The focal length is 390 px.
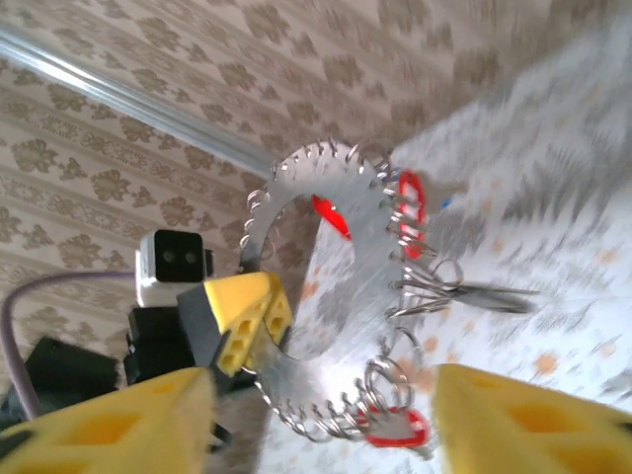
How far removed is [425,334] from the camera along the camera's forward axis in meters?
0.466

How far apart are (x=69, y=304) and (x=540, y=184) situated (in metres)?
0.766

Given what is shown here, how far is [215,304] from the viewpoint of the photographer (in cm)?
22.1

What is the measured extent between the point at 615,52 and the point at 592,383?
319 mm

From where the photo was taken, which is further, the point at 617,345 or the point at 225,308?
the point at 617,345

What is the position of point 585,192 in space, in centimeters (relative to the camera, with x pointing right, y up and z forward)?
(24.7, 4.1, 35.5)

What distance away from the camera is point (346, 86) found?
25.01 inches

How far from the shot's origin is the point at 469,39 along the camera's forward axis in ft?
1.627

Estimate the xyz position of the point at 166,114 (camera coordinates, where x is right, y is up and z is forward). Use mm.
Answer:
(-326, 262, 819)

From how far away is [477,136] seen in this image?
514 mm

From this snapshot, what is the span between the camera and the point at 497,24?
46.8cm

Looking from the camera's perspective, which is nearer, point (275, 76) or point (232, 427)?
point (275, 76)

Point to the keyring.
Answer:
[373, 287]

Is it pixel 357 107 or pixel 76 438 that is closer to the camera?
pixel 76 438

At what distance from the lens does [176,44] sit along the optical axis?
64.2 centimetres

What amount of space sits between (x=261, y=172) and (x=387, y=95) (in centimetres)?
38.7

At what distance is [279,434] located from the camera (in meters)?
0.683

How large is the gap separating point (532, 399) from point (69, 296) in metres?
0.801
